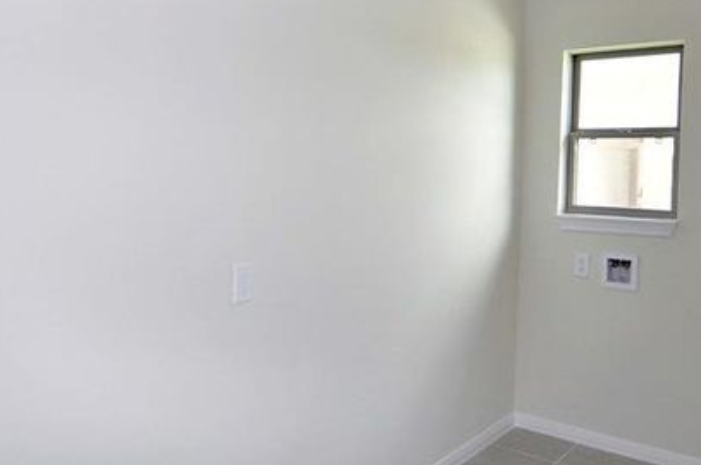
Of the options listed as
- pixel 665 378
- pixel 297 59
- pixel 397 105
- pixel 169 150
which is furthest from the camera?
pixel 665 378

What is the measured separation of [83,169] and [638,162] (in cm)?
302

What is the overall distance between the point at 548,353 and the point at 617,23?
1914 millimetres

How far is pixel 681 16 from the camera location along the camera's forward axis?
11.0 ft

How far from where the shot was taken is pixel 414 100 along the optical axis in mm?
2949

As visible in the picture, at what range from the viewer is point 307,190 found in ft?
7.96

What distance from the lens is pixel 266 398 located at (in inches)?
92.5

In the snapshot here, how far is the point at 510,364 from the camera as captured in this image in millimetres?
4017

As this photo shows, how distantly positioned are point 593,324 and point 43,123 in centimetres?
315

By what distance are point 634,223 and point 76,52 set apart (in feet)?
9.71

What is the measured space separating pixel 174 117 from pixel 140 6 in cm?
34

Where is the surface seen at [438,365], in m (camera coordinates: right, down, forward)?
(0.43, 0.65, 3.32)

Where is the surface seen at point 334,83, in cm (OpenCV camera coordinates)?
(-7, -59, 249)

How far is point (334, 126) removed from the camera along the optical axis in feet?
8.26

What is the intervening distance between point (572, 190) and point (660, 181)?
47 centimetres

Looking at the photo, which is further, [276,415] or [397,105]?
[397,105]

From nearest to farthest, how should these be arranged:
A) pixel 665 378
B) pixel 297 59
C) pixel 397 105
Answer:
pixel 297 59
pixel 397 105
pixel 665 378

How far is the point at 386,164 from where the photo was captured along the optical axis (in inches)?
111

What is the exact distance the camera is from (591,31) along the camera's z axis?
11.8ft

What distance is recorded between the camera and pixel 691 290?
3.46 metres

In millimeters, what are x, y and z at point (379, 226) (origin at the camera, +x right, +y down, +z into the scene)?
(120, -37, 2818)

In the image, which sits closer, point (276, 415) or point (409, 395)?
point (276, 415)

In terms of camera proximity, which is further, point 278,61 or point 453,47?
point 453,47
